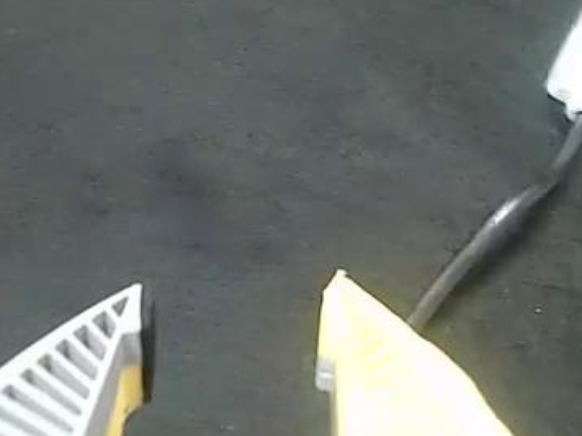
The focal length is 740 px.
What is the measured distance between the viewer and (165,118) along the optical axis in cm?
22.2

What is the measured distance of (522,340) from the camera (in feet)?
0.693

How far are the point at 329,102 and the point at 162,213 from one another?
0.067m

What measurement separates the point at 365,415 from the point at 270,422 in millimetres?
88

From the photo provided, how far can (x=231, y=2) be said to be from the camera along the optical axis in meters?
0.252

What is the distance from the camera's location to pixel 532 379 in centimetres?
20.6

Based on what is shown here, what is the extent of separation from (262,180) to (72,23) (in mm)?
83

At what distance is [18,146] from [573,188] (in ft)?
0.551

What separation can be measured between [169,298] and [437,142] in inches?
3.94

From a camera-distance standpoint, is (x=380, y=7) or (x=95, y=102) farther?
(x=380, y=7)

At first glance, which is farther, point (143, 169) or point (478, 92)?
point (478, 92)

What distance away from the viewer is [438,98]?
24.9 centimetres

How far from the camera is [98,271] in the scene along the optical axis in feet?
0.631

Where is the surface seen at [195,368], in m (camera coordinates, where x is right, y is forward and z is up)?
(-0.024, 0.185, -0.037)

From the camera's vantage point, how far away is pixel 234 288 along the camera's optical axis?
19.8 centimetres

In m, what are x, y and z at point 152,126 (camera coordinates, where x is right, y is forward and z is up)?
(-0.041, 0.219, 0.027)

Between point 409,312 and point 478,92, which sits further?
point 478,92

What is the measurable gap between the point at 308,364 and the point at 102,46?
0.118 meters

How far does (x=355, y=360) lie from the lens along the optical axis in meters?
0.113

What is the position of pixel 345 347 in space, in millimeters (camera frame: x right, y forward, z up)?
(8, 116, -19)

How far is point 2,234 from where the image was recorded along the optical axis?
0.191m
